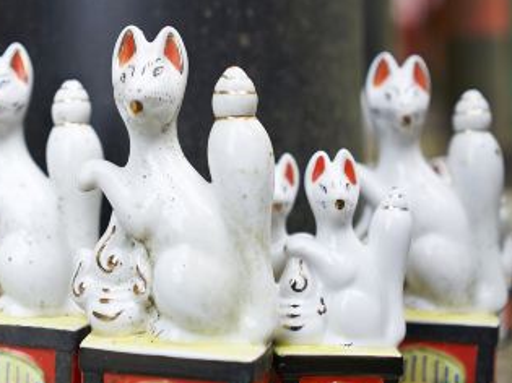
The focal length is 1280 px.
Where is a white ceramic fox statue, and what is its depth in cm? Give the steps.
Location: (177, 211)
Opposite edges: (171, 30), (187, 338)
Span in pixels = sqrt((187 - 171)^2 + (338 - 30)^2) = 308 px
Real span: about 9.3 cm
Depth = focal length * real span / span in pixels = 1280 * 9.3 / 308 = 38.6 cm
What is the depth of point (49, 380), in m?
0.413
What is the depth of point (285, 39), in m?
0.482
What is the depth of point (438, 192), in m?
0.451
